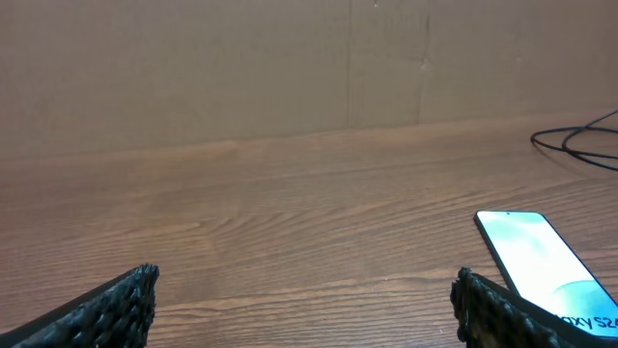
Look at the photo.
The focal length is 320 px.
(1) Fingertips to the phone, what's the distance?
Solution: 301 millimetres.
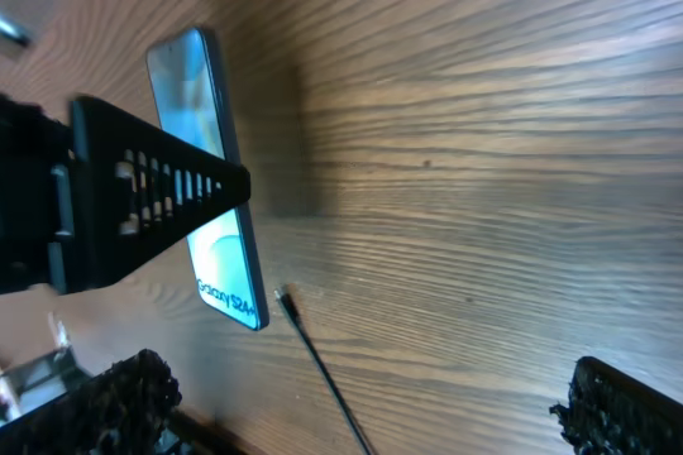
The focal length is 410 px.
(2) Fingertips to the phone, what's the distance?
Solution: 190 millimetres.
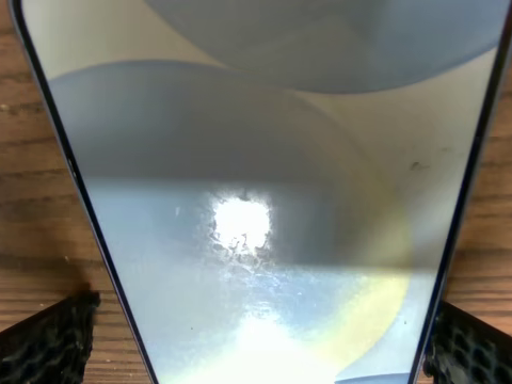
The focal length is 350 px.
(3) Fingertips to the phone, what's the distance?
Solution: 55 millimetres.
